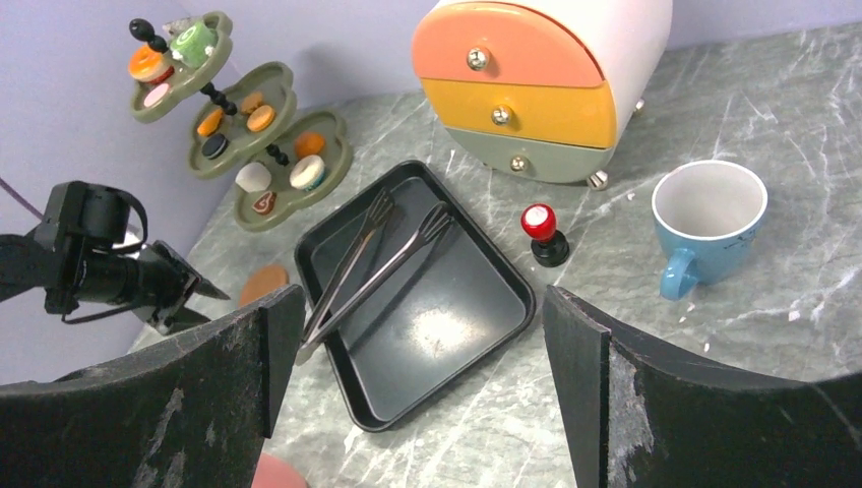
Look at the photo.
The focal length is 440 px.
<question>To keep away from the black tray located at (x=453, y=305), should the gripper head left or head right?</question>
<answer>Left.</answer>
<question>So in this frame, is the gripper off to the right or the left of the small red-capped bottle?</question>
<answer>Left.</answer>
